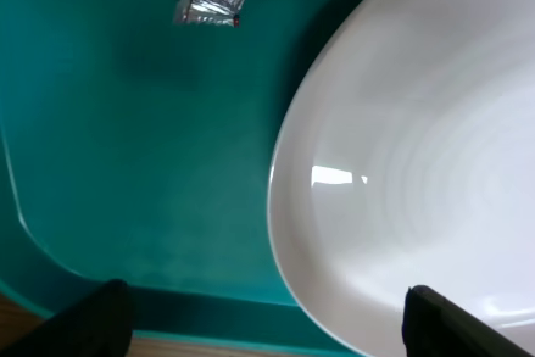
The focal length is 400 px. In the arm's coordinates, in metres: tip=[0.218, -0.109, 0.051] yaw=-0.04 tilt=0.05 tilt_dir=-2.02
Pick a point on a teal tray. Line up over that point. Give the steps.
Teal tray: pixel (101, 111)
Spot straight below the gripper: (270, 175)
Offset right in the image ≈ -0.058 m
Offset up in the image ≈ 0.024 m
Image right, in the arm's axes = (cos(yaw), sin(yaw)) = (cos(-0.04), sin(-0.04)) = (0.999, -0.040)
Image up, in the arm's axes = (-sin(yaw), cos(yaw)) = (0.040, 0.999)
Move = offset right × image right + offset up × image up = -0.058 × (0.999, -0.040) + 0.024 × (0.040, 0.999) = (-0.057, 0.026) m
New position = tip + move = (0.218, -0.109) + (-0.057, 0.026) = (0.161, -0.083) m
Distance to move = √((-0.057)² + 0.026²) = 0.063 m
Lined up already (within 0.02 m)? 0.063 ≥ 0.02, so no
